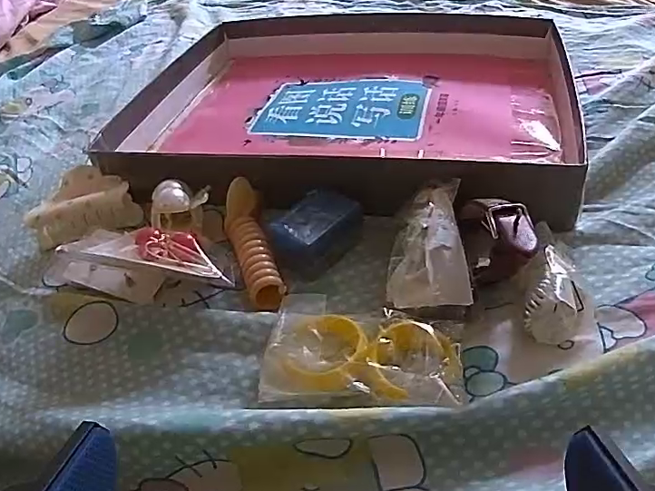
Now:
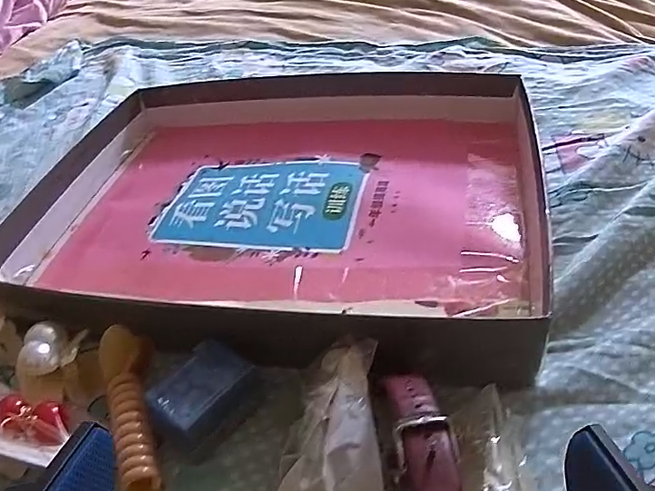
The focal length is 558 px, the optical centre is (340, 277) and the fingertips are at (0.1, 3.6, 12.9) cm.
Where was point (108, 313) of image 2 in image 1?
[230, 170]
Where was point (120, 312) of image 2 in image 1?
[242, 167]
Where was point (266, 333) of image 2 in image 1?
[366, 182]
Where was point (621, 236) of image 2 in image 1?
[636, 135]
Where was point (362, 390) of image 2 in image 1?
[450, 213]
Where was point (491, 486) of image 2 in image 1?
[552, 272]
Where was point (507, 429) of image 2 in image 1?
[559, 246]
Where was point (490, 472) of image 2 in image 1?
[551, 264]
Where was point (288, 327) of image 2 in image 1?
[385, 174]
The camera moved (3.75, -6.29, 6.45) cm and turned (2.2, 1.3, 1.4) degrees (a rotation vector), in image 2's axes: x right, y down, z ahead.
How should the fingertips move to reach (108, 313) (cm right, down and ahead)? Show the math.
In image 1: (230, 170)
Lens distortion: noticeable, but triangulation still works here
Corrected for the turn = (230, 170) rotated by (-2.2, -1.3, -1.4) degrees = (215, 194)
Parallax in y = 194 - 313 = -119 px
Pixels from centre = 194 - 277 = -83 px
Depth = (focal length * move down - pixels from centre * move ahead) / parallax = (558 * (-6.29) - (-83) * 6.45) / (-119) = (-3509.82 - (-535.35)) / (-119) = -2974.47 / (-119) = 25.0 cm
Right of the camera ≈ -11.1 cm
Down from the camera ≈ 1.7 cm
Offset = (right, down, depth) - fingertips = (-11.1, 1.7, 25.0) - (0.1, 3.6, 12.9) = (-11.2, -1.9, 12.1) cm
Between the fingers? no
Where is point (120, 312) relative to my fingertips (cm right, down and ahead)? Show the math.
In image 1: (242, 167)
Lens distortion: small
Corrected for the turn = (242, 167) rotated by (-2.2, -1.3, -1.4) degrees = (227, 191)
Parallax in y = 191 - 312 = -121 px
Pixels from centre = 191 - 277 = -86 px
Depth = (focal length * move down - pixels from centre * move ahead) / parallax = (558 * (-6.29) - (-86) * 6.45) / (-121) = (-3509.82 - (-554.7)) / (-121) = -2955.12 / (-121) = 24.4 cm
Right of the camera ≈ -10.2 cm
Down from the camera ≈ 1.6 cm
Offset = (right, down, depth) - fingertips = (-10.2, 1.6, 24.4) - (0.1, 3.6, 12.9) = (-10.3, -2.0, 11.5) cm
Between the fingers? no
